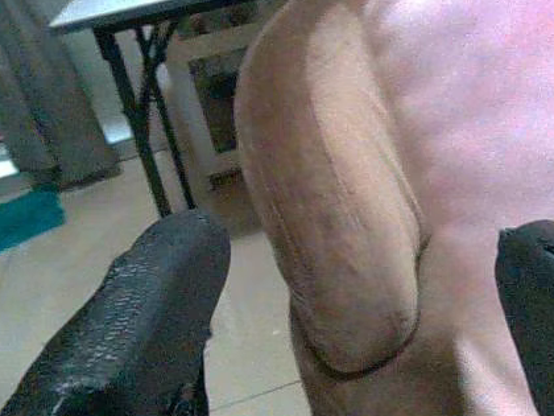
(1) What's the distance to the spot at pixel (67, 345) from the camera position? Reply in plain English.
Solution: In camera coordinates, the spot at pixel (67, 345) has a depth of 0.065 metres.
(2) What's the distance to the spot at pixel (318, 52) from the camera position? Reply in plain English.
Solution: In camera coordinates, the spot at pixel (318, 52) has a depth of 0.620 metres.
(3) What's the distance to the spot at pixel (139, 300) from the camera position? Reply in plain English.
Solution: In camera coordinates, the spot at pixel (139, 300) has a depth of 0.071 metres.
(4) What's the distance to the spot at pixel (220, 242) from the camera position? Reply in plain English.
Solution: In camera coordinates, the spot at pixel (220, 242) has a depth of 0.100 metres.
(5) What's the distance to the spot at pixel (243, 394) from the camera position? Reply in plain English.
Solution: In camera coordinates, the spot at pixel (243, 394) has a depth of 1.051 metres.
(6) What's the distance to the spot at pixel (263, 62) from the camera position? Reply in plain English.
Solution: In camera coordinates, the spot at pixel (263, 62) has a depth of 0.623 metres.
